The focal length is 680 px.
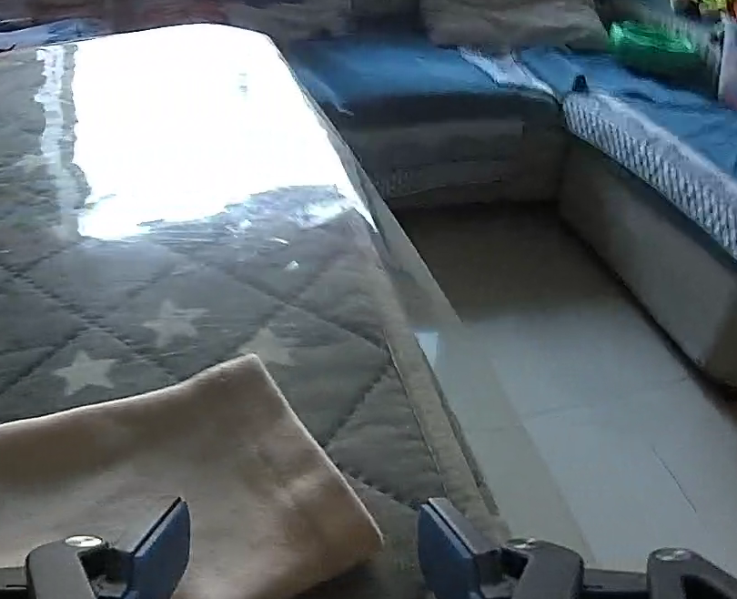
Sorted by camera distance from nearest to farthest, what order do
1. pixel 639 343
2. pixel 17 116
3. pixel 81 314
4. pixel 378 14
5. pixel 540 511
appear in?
pixel 540 511 → pixel 81 314 → pixel 17 116 → pixel 639 343 → pixel 378 14

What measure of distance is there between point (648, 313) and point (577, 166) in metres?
0.386

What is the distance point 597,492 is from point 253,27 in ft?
4.584

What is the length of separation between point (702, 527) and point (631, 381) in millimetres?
342

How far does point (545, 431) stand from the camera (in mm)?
1127

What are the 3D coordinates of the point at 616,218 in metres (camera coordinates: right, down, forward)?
(0.558, -0.185, 1.453)

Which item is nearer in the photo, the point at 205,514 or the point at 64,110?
the point at 205,514

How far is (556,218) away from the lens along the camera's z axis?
1.711m

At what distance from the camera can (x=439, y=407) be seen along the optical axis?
0.731 ft

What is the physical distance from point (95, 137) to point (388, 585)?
0.319 metres

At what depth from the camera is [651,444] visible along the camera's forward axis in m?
1.120

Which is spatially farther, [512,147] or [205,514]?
[512,147]

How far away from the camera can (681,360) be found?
1313 millimetres

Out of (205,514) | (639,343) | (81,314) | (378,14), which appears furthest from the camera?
(378,14)

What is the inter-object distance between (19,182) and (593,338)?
1.216 metres

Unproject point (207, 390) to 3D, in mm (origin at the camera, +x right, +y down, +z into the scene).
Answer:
(-48, 27, 197)

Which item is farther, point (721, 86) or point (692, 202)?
point (721, 86)

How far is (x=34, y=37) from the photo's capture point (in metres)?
1.419

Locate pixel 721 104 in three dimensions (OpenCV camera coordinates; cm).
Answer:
(96.3, -53.7, 161.4)

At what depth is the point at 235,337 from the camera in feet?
0.794

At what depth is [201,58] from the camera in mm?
508

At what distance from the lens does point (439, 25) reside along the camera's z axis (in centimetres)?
183.2

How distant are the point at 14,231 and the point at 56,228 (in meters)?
0.022
